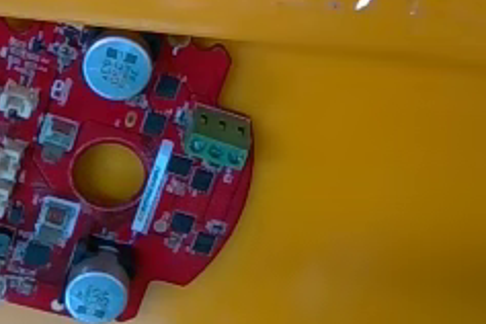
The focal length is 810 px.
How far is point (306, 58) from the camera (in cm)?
21.4
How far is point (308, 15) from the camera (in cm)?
14.7
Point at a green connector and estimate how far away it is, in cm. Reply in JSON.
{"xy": [218, 138], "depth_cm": 20.3}
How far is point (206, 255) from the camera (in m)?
0.23
